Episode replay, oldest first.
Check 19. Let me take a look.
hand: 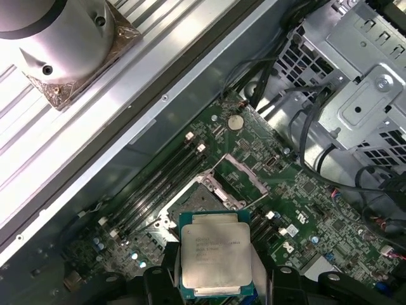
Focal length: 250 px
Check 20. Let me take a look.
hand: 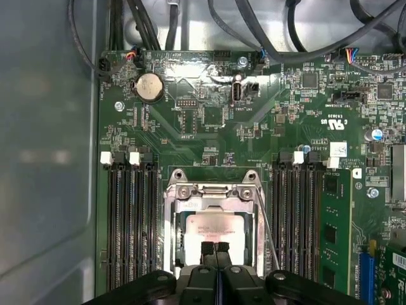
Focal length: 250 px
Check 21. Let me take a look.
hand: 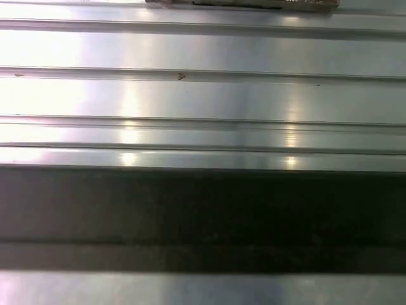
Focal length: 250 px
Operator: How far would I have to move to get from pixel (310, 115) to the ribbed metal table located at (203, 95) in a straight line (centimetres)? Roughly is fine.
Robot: 9
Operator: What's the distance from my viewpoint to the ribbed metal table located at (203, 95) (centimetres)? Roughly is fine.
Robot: 21
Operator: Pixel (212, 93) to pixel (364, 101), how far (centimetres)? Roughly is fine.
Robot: 13
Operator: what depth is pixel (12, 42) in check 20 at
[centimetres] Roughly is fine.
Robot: 11
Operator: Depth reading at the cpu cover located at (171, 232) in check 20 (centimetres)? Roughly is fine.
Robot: 19
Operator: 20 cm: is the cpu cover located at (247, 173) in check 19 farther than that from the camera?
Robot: yes
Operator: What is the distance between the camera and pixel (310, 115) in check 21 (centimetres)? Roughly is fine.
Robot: 21
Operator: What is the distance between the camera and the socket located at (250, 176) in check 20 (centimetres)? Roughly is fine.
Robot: 19
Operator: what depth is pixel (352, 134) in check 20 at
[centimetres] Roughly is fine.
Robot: 19
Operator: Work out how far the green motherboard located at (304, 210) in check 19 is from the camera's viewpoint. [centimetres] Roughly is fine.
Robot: 31
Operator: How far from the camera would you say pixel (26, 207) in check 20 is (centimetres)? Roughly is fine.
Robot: 12
